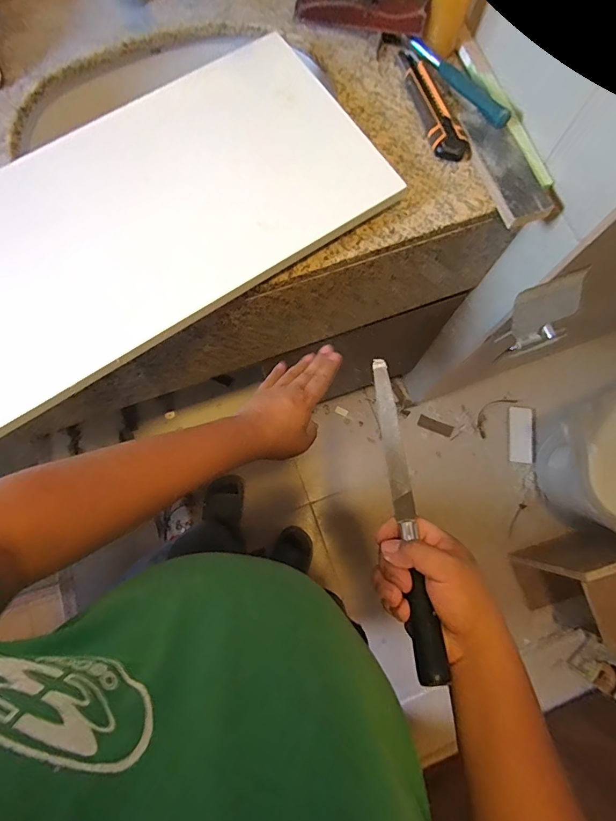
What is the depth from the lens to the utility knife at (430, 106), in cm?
59.2
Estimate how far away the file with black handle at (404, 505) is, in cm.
41.9
